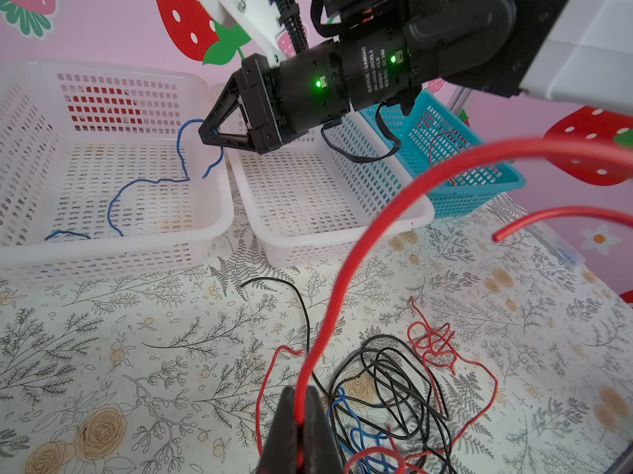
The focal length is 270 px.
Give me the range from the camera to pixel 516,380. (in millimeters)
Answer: About 376 mm.
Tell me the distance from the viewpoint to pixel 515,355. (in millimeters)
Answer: About 402 mm from the camera.
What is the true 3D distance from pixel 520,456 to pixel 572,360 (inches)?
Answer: Approximately 8 in.
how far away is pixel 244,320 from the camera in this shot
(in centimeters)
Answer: The camera is 33 cm from pixel 244,320.
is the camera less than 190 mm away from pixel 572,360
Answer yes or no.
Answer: No
